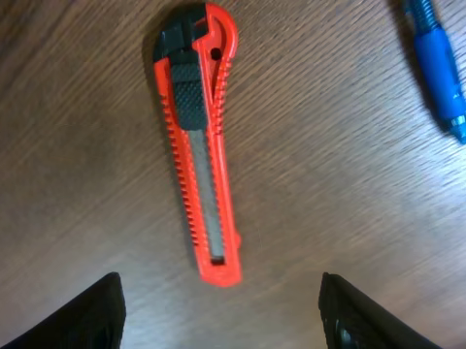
Prompt: What left-right and up-down translation of the end effector aligns it with the blue pen near x=433, y=47, leaving depth alone in inches?
Response: The move is 3.4 inches right and 2.6 inches up.

Prompt: Is the red box cutter near x=198, y=40 within a radius of 2 inches around the gripper fingertips? Answer yes or no.
Response: No

Prompt: the depth at the blue pen near x=433, y=47 in inches?
Response: Roughly 5.1 inches.

